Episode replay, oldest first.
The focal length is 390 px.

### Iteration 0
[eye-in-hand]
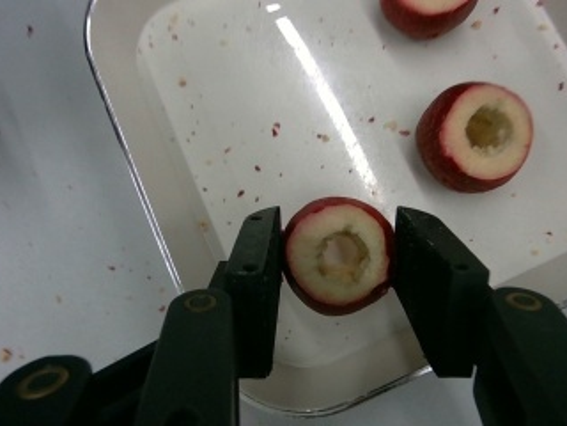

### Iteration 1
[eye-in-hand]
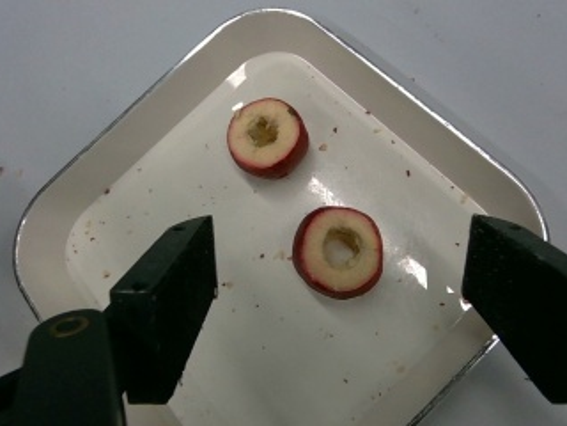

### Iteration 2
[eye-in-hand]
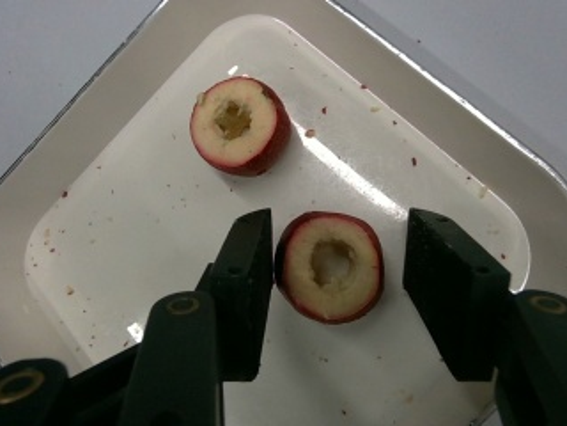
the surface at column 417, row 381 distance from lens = 0.106 m
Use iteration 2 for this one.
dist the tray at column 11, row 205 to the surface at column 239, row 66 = 0.094 m
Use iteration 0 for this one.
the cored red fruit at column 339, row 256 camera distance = 0.084 m
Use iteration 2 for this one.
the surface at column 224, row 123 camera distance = 0.119 m
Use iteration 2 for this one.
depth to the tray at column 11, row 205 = 0.140 m
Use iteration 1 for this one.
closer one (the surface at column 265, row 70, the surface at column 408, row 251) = The surface at column 408, row 251
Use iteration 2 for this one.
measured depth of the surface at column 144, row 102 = 0.144 m
